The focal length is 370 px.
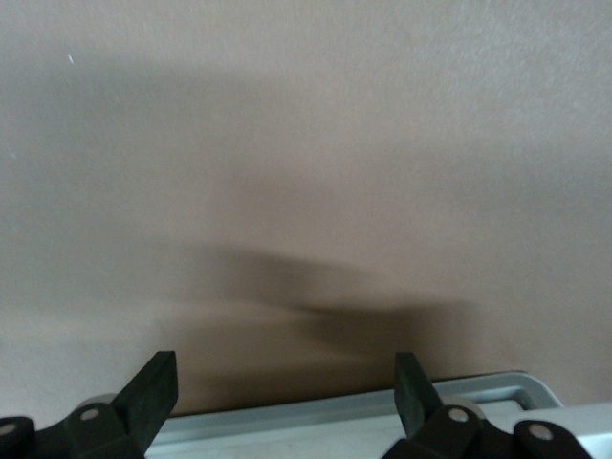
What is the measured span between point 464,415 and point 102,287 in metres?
0.195

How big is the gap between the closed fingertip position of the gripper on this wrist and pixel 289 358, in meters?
0.064

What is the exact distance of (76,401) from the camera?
24.8 cm

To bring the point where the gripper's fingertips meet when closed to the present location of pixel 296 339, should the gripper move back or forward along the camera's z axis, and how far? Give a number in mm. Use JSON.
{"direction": "forward", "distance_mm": 56}

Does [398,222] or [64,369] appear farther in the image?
[64,369]

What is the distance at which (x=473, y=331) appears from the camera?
0.699ft

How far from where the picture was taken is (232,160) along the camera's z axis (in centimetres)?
17.8

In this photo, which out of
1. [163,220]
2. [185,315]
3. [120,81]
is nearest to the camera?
[120,81]

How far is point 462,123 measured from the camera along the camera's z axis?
0.549 ft

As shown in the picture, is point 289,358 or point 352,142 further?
point 289,358

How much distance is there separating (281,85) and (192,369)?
0.582ft

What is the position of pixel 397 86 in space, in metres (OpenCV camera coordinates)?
(0.039, -0.065, 0.162)

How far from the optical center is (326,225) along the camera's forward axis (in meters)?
0.190

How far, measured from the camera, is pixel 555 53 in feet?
0.507

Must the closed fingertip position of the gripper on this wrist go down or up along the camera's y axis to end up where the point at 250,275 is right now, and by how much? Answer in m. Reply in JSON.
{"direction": "up", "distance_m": 0.039}

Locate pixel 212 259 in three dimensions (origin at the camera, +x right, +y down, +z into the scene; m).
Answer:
(-0.052, 0.014, 0.201)

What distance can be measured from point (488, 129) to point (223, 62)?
0.122m

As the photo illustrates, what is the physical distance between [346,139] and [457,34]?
0.204 feet

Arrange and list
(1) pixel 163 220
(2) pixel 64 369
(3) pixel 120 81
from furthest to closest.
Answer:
(2) pixel 64 369 → (1) pixel 163 220 → (3) pixel 120 81

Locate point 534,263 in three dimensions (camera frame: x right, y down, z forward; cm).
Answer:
(11.9, 1.6, 19.4)

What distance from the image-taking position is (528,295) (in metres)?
0.202

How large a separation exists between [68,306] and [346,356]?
168mm

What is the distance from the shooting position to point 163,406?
0.453 ft

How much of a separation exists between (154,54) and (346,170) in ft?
0.328

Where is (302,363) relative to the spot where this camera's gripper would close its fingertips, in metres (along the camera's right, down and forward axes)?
(0.006, 0.018, 0.063)

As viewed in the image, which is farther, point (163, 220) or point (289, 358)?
point (289, 358)

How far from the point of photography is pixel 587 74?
15.7 centimetres
